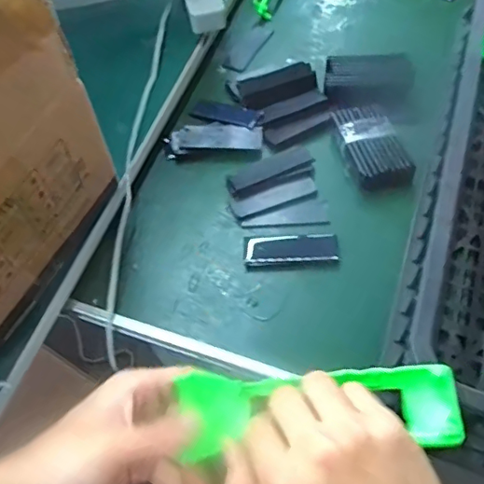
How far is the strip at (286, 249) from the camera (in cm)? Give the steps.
Edge pixels: (244, 253), (338, 248)
Physical size ≈ 9.4 cm
Size in the image = √((338 − 244)² + (253 − 248)²) = 94 px
Focal length ≈ 530 px
Distance = focal length × physical size ÷ size in the image = 530 × 9.4 ÷ 94 = 53.0 cm
